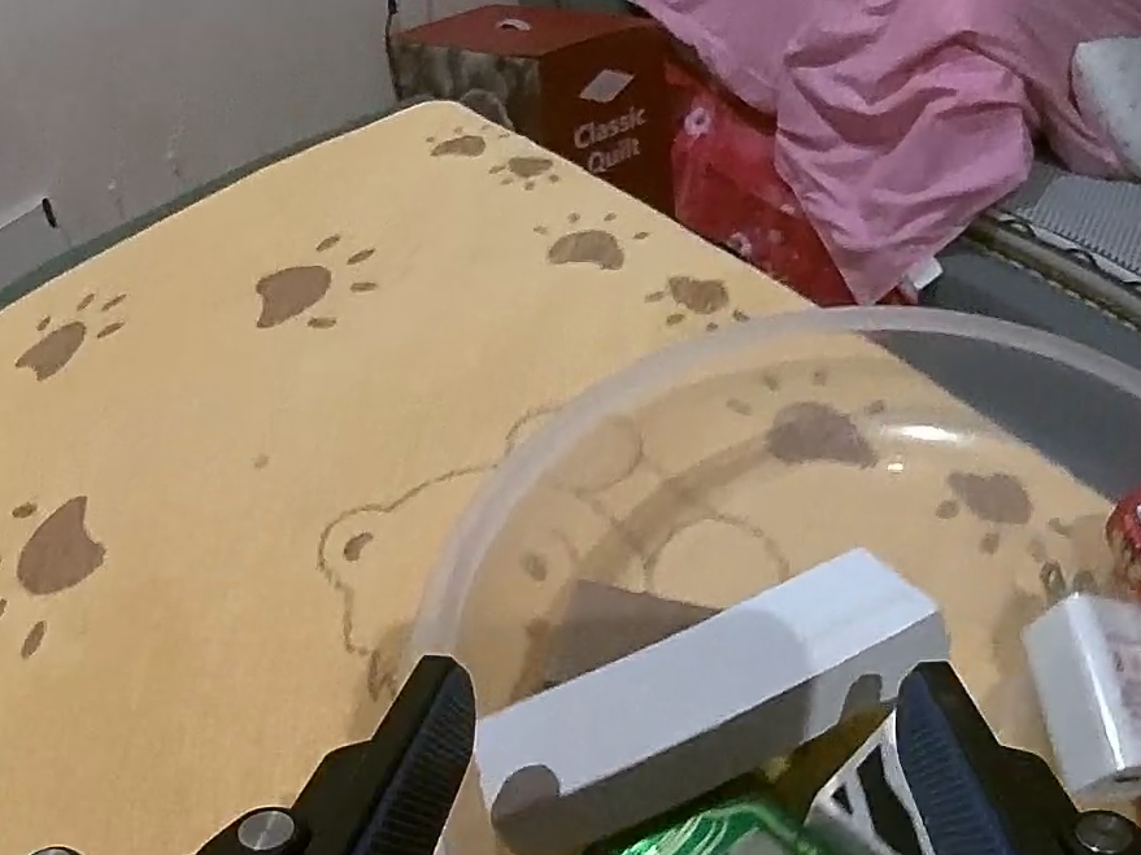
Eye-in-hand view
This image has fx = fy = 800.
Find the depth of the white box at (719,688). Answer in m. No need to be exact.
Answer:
0.14
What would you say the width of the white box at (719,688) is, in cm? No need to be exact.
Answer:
3
